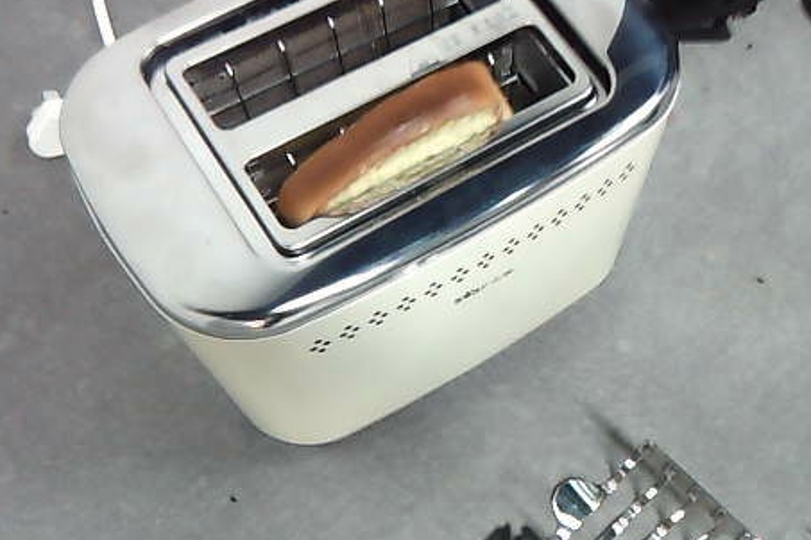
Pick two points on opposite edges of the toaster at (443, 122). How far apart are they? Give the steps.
Real size: about 24.1 cm
Endpoints: (140, 287), (650, 11)
Size in the image = sqrt((650 - 140)^2 + (287 - 11)^2) = 580 px
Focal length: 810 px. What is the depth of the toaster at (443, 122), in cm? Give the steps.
Depth = focal length * real size / size in the image = 810 * 24.1 / 580 = 33.7 cm
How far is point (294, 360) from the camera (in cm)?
33.5
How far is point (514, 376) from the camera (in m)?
0.489
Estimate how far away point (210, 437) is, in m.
0.465
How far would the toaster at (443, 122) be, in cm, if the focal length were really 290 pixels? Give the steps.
Depth = focal length * real size / size in the image = 290 * 24.1 / 580 = 12.1 cm
